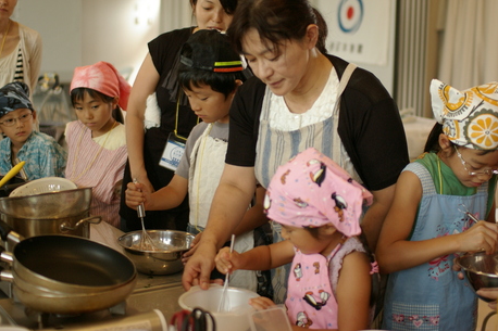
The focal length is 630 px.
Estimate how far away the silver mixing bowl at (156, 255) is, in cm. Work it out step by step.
Edge pixels: (118, 241), (192, 241)
Physical size ~ 17.5 cm
Size in pixels = 192 - 118 = 74 px
Distance = focal length * physical size / size in pixels = 630 * 17.5 / 74 = 149.0 cm
